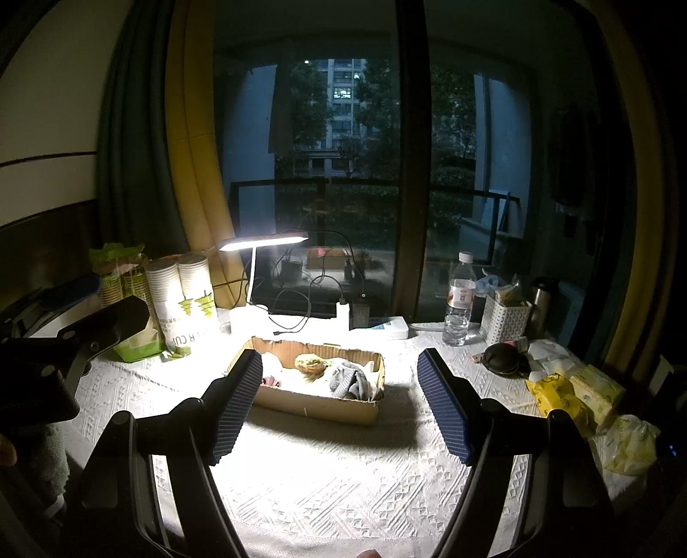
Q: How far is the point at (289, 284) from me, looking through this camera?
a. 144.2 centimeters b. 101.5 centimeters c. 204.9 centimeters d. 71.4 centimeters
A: d
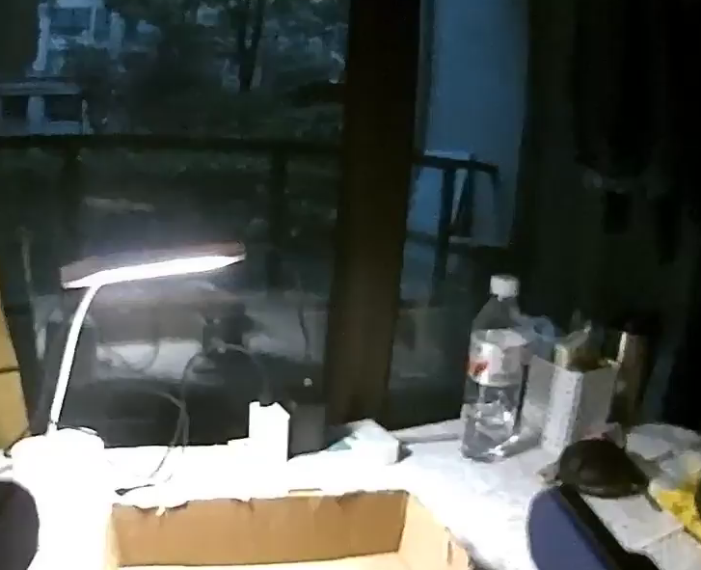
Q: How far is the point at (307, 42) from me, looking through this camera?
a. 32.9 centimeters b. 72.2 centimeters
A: b
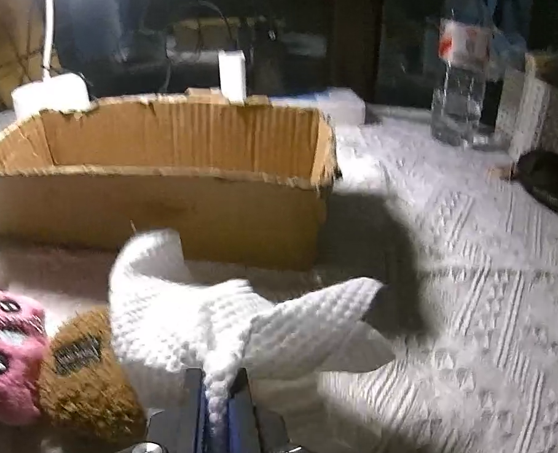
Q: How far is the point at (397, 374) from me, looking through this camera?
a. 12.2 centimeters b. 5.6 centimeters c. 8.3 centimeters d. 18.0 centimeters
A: d
